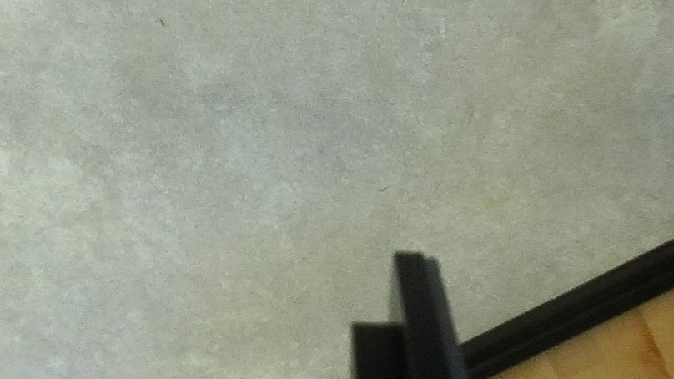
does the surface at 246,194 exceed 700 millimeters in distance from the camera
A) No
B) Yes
A)
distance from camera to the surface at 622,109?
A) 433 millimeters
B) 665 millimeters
A)
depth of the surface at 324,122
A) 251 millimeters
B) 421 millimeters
B)
